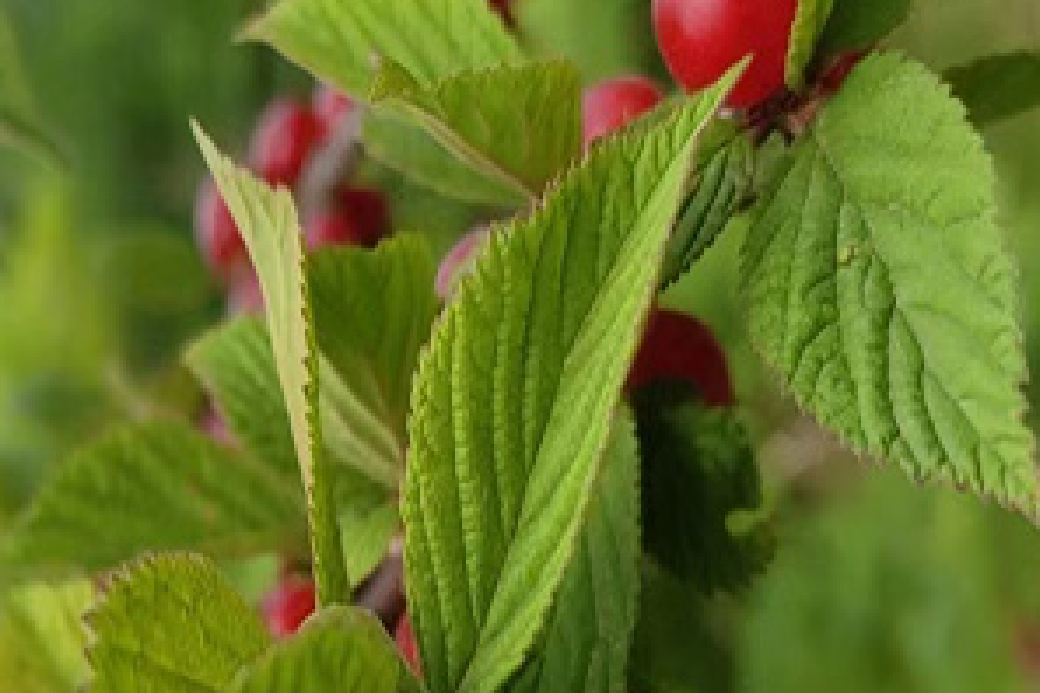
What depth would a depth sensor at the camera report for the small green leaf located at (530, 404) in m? 0.205 meters
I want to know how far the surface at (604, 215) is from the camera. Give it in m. 0.201 meters
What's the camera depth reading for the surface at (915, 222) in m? 0.216 meters
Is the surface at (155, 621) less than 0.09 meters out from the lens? No
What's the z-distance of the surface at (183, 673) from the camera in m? 0.204 meters
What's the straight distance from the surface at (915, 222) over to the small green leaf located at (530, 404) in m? 0.030 meters
